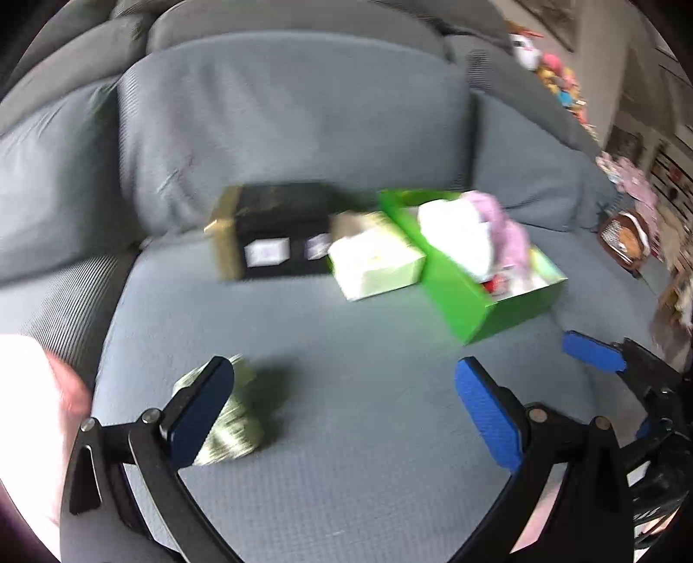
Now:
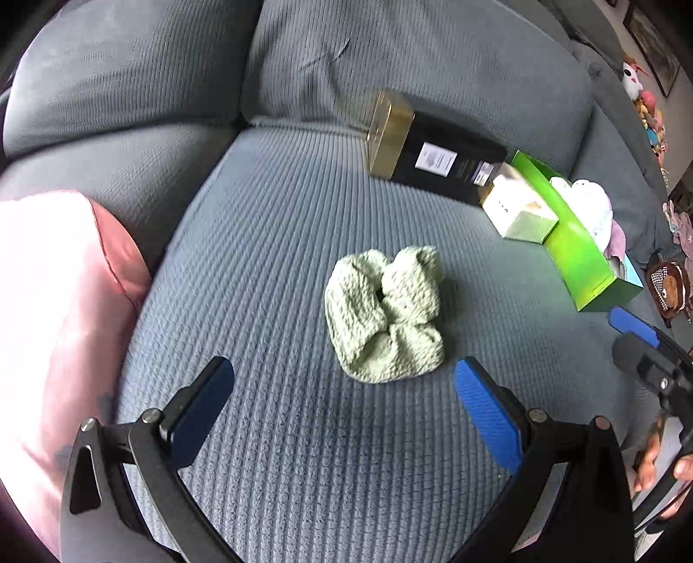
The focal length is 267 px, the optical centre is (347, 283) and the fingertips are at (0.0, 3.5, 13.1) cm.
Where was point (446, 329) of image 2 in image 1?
[269, 417]
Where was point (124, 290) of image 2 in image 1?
[74, 412]
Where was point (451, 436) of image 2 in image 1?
[274, 500]
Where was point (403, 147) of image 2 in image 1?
[239, 249]
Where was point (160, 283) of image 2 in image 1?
[96, 404]
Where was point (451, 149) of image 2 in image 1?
[281, 236]
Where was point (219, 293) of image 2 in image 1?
[126, 411]
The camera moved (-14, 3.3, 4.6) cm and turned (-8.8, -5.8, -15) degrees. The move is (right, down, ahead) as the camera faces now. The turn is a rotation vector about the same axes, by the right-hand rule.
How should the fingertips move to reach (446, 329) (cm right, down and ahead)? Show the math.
Same point in image 1: (269, 417)
Lens distortion: too large to triangulate
Depth ≈ 18.5 cm
Right of the camera ≈ 7.3 cm
Down from the camera ≈ 3.4 cm
Offset = (right, down, depth) - fingertips = (7.3, 3.4, 18.5) - (0.0, 3.5, 13.1) = (7.3, -0.1, 5.4) cm
Between the fingers? no
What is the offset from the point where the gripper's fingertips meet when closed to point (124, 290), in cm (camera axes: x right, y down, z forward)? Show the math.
Same point in image 1: (74, 412)
Lens distortion: too large to triangulate
Depth ≈ 15.1 cm
Right of the camera ≈ -17.0 cm
Down from the camera ≈ 0.5 cm
Offset = (right, down, depth) - fingertips = (-17.0, 0.5, 15.1) - (0.0, 3.5, 13.1) = (-17.0, -3.0, 2.0) cm
Between the fingers? no
